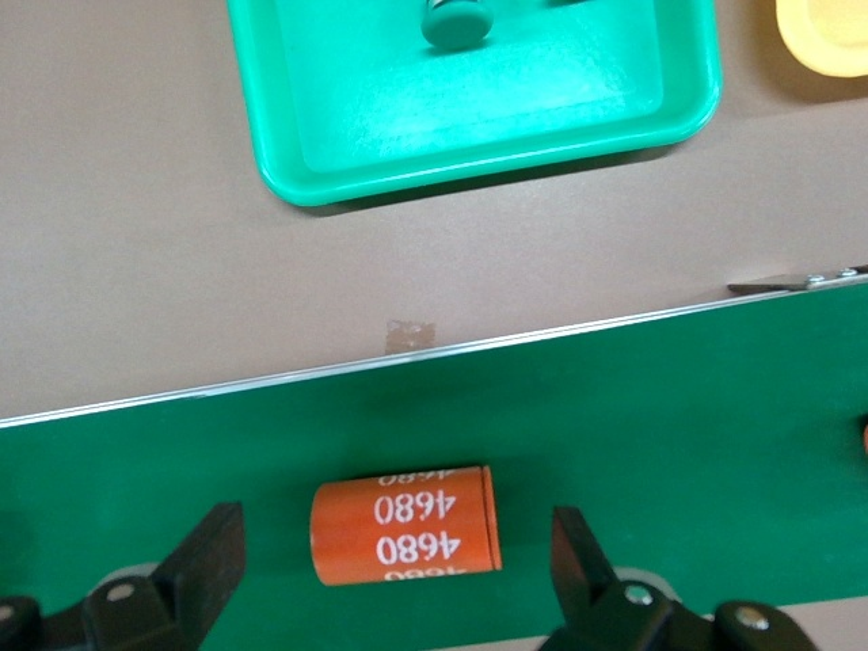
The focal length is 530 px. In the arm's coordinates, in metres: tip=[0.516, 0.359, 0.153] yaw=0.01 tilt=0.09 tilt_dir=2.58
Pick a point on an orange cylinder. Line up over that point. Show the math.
Orange cylinder: at (406, 525)
Where the gripper would land: (427, 438)
Gap right in the image ≈ -0.007 m
Gap up in the image ≈ -0.027 m
Image right, in the arm's axes = (cos(yaw), sin(yaw)) = (cos(0.01), sin(0.01)) = (1.000, 0.010)
Image up, in the arm's axes = (-sin(yaw), cos(yaw)) = (-0.010, 1.000)
Move = gap right · image right + gap up · image up = -0.007 · (1.000, 0.010) + (-0.027) · (-0.010, 1.000) = (-0.007, -0.027) m
Target = tip + move = (0.516, 0.359) + (-0.007, -0.027) = (0.509, 0.332) m
Distance to move = √((-0.007)² + (-0.027)²) = 0.028 m
Already lined up (within 0.02 m)? 0.028 ≥ 0.02, so no
